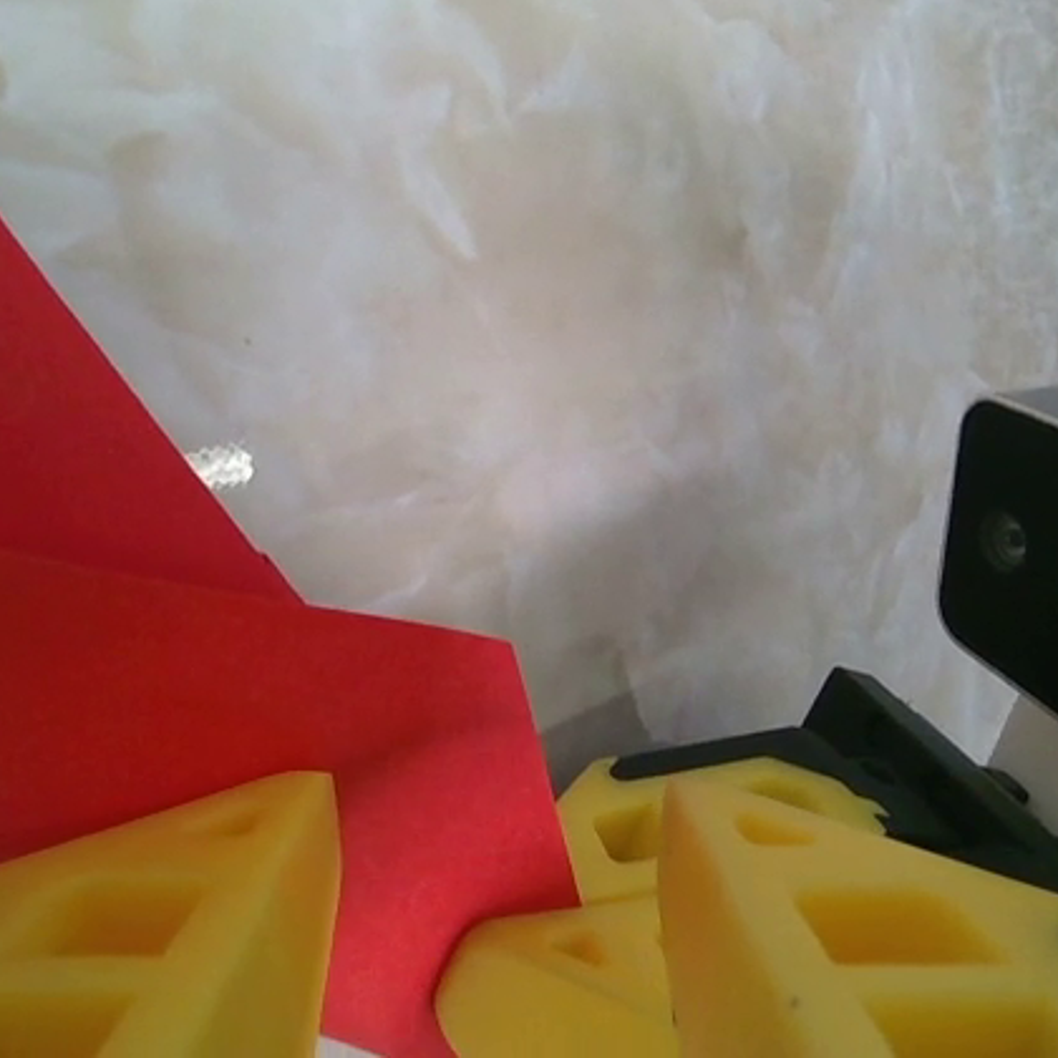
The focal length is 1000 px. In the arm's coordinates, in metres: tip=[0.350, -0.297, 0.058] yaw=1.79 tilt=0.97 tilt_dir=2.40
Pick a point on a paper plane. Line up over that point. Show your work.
Paper plane: pixel (84, 631)
Going straight down, the gripper lands at: (396, 793)
Gap right in the picture: about -0.030 m
Gap up in the picture: about 0.019 m
Picture right, in the arm's axes = (cos(yaw), sin(yaw)) = (cos(1.79), sin(1.79)) = (-0.217, 0.976)
Picture up, in the arm's axes = (-sin(yaw), cos(yaw)) = (-0.976, -0.217)
Move = gap right * picture right + gap up * picture up = -0.030 * (-0.217, 0.976) + 0.019 * (-0.976, -0.217) = (-0.012, -0.033) m
Target = tip + move = (0.350, -0.297) + (-0.012, -0.033) = (0.338, -0.330) m
Distance to move = sqrt((-0.012)^2 + (-0.033)^2) = 0.035 m
Lined up to begin with (within 0.02 m)? 0.035 >= 0.02, so no
